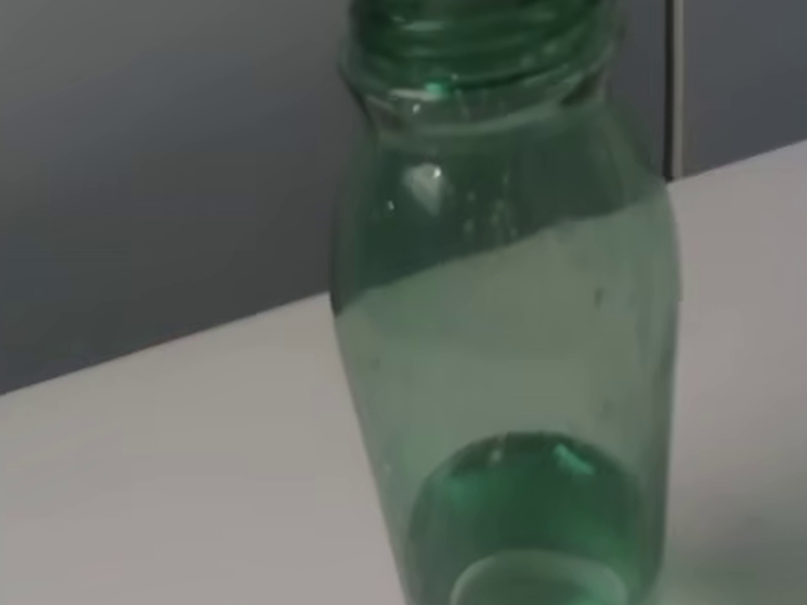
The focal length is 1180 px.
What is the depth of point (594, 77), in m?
0.184
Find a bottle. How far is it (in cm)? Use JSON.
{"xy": [506, 267], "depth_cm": 19.1}
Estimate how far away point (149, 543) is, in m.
0.385
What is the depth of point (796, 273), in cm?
42.7
